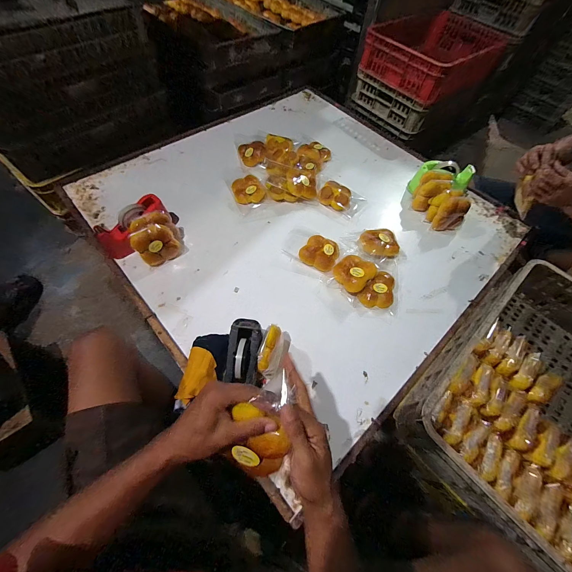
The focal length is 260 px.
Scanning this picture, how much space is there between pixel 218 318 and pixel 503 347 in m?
0.696

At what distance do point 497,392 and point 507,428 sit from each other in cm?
6.7

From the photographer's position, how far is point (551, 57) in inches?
61.64

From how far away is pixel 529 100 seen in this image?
170.5 cm

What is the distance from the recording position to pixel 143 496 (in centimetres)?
32.7

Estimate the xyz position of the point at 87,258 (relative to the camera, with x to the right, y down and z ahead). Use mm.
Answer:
(-780, -106, 1037)

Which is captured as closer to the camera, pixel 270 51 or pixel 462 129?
pixel 270 51

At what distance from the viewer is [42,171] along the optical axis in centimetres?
92.4

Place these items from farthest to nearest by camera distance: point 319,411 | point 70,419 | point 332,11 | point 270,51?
point 332,11, point 270,51, point 319,411, point 70,419

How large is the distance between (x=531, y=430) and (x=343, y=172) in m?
0.917

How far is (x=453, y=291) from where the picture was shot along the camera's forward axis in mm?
784

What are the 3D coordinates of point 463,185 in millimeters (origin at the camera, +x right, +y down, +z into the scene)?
(649, -365, 950)

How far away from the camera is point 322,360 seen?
66.4cm

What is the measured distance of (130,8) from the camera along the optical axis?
804 mm

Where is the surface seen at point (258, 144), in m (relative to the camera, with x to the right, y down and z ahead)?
(-0.104, -0.544, 1.010)

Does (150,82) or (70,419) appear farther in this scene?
(150,82)

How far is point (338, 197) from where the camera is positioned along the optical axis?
0.894m

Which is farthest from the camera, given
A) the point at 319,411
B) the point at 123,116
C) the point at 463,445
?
the point at 123,116

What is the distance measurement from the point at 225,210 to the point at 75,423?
675mm

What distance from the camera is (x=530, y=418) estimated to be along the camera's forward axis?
0.524 m

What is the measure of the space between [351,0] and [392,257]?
1273 mm

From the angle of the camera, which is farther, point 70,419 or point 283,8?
point 283,8

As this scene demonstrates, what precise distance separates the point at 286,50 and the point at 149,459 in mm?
1479
